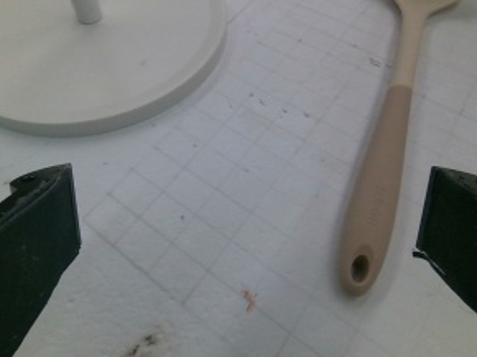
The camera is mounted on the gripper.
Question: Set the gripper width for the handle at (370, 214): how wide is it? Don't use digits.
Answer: Two centimetres

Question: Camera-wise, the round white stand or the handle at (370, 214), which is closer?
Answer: The handle

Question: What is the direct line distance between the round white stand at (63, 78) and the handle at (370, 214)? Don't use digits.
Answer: Twenty-one centimetres

